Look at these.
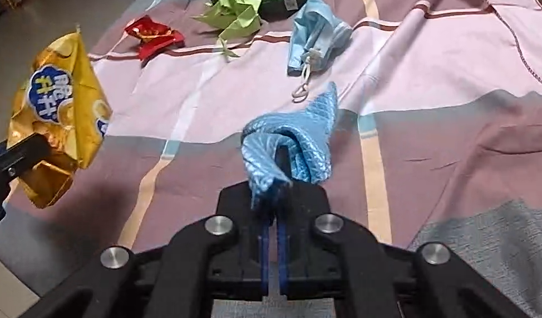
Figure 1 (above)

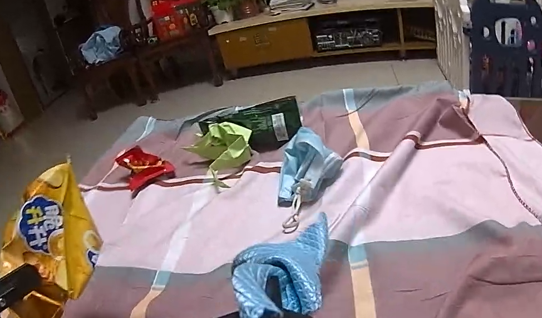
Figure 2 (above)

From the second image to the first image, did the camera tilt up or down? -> down
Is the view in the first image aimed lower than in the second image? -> yes
